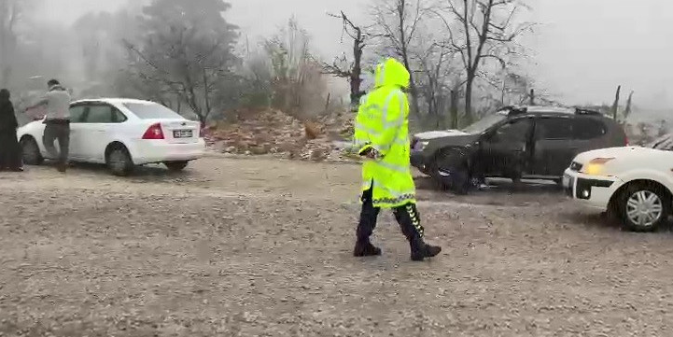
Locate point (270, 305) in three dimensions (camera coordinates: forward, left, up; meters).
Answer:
(4.69, 0.47, -0.96)

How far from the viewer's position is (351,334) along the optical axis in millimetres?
4160

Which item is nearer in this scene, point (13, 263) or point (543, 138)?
point (13, 263)

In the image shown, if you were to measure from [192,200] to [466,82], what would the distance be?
23.5 metres

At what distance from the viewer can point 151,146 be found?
462 inches

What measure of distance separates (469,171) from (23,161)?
8581mm

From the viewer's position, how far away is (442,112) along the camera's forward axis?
106 ft

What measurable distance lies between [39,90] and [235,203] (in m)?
12.6

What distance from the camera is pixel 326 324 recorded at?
433 centimetres

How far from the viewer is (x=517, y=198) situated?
11.1 m

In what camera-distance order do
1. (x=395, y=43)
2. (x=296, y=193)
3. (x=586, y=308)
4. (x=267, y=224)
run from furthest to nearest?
1. (x=395, y=43)
2. (x=296, y=193)
3. (x=267, y=224)
4. (x=586, y=308)

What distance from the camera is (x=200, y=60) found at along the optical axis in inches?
1207

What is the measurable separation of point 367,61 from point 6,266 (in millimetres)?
26726

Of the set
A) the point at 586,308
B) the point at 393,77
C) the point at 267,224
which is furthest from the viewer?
the point at 267,224

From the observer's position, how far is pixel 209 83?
30.6m

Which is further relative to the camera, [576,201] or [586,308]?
[576,201]

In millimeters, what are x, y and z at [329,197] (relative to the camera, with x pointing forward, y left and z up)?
(10438, 118, -452)

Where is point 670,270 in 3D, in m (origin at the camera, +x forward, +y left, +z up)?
(5.99, -2.98, -0.91)

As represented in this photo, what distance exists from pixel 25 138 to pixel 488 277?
1064 centimetres

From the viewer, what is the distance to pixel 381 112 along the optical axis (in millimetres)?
5551

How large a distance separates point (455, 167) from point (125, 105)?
20.1ft

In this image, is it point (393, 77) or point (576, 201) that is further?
point (576, 201)

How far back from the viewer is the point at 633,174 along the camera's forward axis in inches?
316
